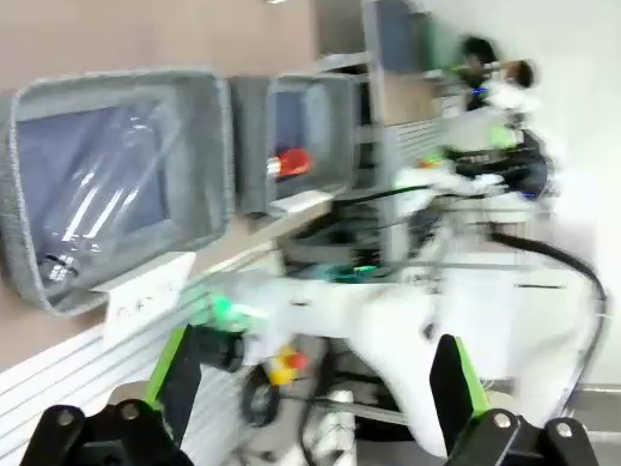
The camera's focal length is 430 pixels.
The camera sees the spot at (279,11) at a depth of 0.78 metres.
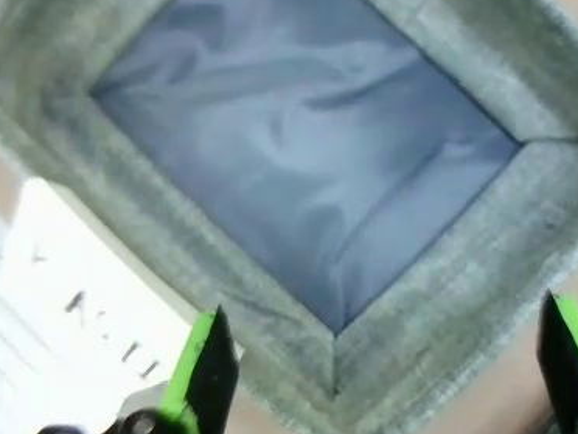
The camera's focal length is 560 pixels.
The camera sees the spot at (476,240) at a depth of 0.31 metres.
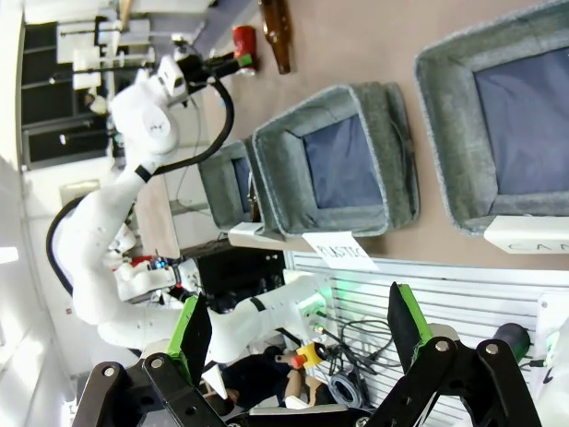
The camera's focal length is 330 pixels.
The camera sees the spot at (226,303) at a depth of 2.06 metres.
